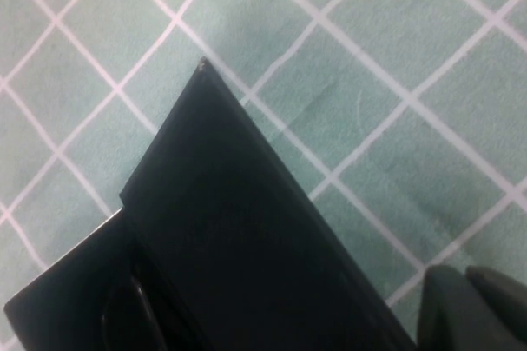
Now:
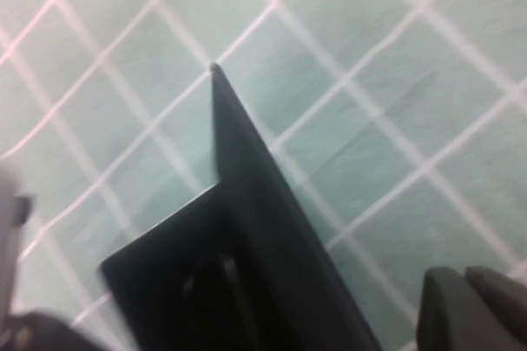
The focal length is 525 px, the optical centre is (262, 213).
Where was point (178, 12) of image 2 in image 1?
[81, 33]
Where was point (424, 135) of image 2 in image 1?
[331, 145]
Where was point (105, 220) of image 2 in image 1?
[16, 252]
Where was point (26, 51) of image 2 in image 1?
out of view
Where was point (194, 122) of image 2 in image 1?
[103, 144]
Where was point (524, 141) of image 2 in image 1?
[424, 144]
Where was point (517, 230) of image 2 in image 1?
[424, 233]
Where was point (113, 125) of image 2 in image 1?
[19, 152]
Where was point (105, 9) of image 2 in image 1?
[6, 34]
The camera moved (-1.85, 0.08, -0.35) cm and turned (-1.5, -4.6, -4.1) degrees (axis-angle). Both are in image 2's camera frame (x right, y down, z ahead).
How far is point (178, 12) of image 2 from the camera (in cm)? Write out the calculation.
Same point in image 1: (81, 33)
Lens distortion: small
With the camera's turn undone = (81, 33) rotated by (1.5, 4.6, 4.1) degrees = (139, 11)
Shift in x = 139 - 178 = -39 px
Pixels from centre = 139 - 262 = -123 px
Depth = (focal length * move right - pixels from centre * move ahead) / shift = (525 * (-1.85) - (-123) * (-0.35)) / (-39) = (-971.25 - 43.05) / (-39) = -1014.3 / (-39) = 26.0 cm
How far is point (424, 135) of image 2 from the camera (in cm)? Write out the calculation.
Same point in image 1: (331, 145)
Lens distortion: small
With the camera's turn undone = (331, 145) rotated by (1.5, 4.6, 4.1) degrees = (380, 137)
Shift in x = 380 - 424 = -44 px
Pixels from centre = 380 - 262 = 118 px
Depth = (focal length * move right - pixels from centre * move ahead) / shift = (525 * (-1.85) - 118 * (-0.35)) / (-44) = (-971.25 - (-41.3)) / (-44) = -929.95 / (-44) = 21.1 cm
